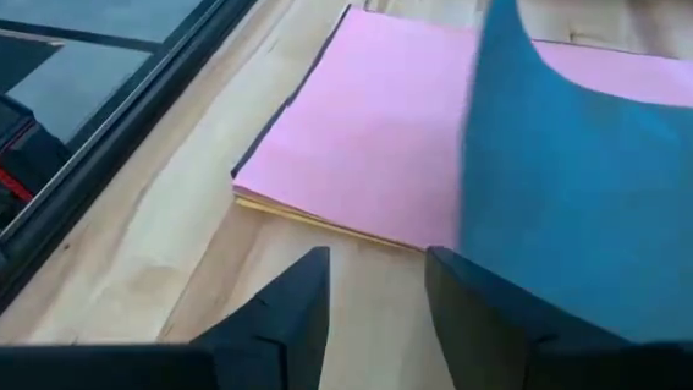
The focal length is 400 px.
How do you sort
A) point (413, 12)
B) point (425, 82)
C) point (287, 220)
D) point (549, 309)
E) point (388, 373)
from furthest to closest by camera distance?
1. point (413, 12)
2. point (425, 82)
3. point (287, 220)
4. point (388, 373)
5. point (549, 309)

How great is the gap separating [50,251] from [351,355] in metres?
0.198

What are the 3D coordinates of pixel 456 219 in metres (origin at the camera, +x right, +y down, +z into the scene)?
(0.069, 0.015, 0.248)

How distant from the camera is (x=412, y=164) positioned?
0.277 meters

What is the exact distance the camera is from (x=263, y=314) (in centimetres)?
6.7

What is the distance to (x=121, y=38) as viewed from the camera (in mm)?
1792

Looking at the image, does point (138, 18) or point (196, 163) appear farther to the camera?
point (138, 18)

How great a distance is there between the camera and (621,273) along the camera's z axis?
8.32 inches

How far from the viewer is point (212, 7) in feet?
1.277

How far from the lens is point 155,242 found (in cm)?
24.9

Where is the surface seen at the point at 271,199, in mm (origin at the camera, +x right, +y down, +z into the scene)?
(-49, 3, 264)

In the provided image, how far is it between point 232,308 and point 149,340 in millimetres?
46

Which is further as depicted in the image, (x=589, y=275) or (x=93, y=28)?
(x=93, y=28)

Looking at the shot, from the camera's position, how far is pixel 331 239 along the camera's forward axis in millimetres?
245

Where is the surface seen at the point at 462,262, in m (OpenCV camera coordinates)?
(0.028, 0.016, 0.096)

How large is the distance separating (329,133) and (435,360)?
172mm

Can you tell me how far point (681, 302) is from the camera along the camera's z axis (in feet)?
0.662

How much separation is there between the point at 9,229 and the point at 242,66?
20.9cm

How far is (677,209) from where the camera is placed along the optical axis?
229 millimetres

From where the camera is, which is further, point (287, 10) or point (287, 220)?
point (287, 10)

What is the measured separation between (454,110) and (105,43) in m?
1.955

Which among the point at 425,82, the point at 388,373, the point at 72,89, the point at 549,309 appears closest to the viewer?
the point at 549,309

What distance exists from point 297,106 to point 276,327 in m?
0.268
